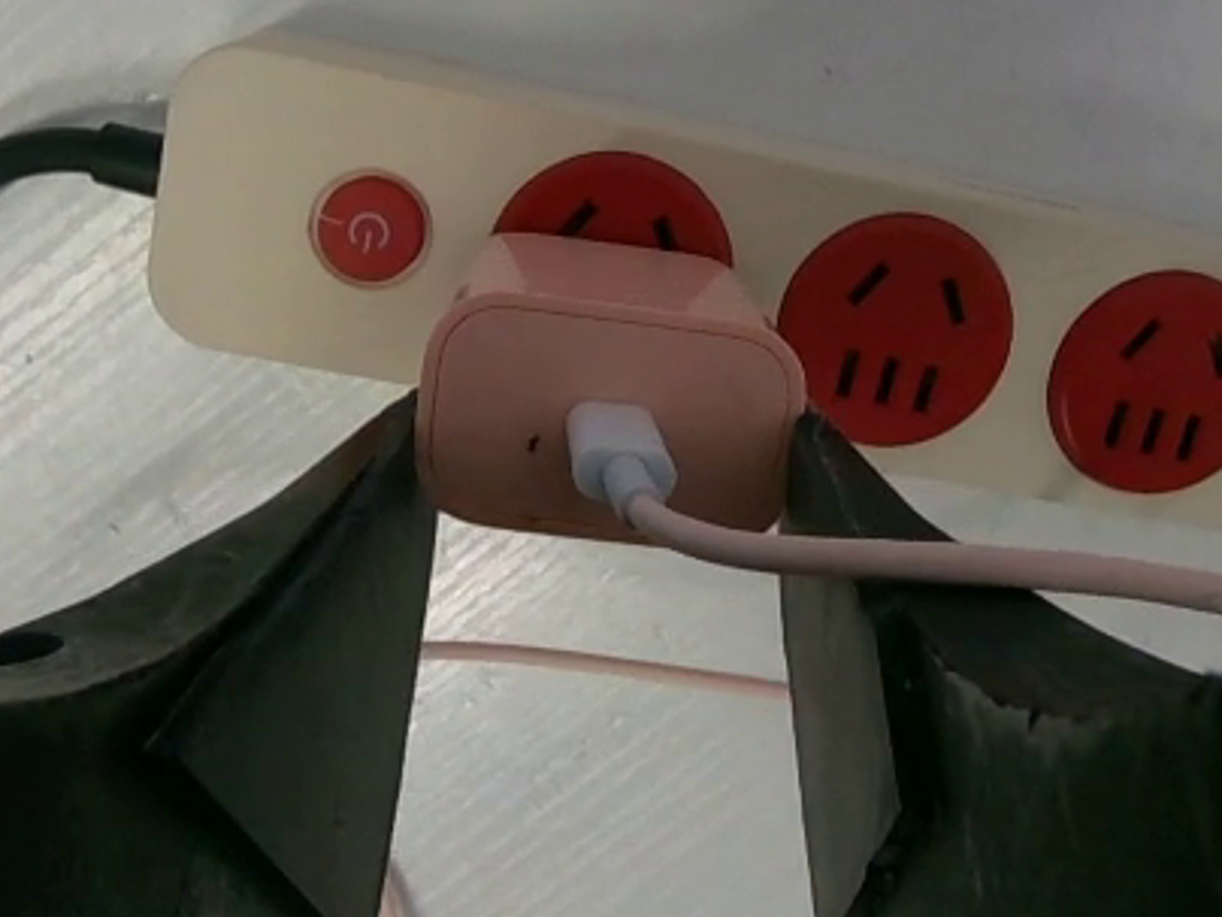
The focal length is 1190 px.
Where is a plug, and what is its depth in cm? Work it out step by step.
Location: (558, 325)
Edge pixels: (425, 369), (797, 415)
Size in the image = sqrt((797 - 425)**2 + (415 - 369)**2) = 375 px
True size ~ 4.1 cm
Depth = focal length * true size / size in the image = 1190 * 4.1 / 375 = 13.0 cm
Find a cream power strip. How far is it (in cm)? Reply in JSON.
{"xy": [1008, 343], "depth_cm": 18.4}
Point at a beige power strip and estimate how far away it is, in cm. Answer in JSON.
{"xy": [303, 143], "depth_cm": 16.8}
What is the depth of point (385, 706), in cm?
11.7
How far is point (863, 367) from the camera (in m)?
0.182
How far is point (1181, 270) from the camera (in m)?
0.185
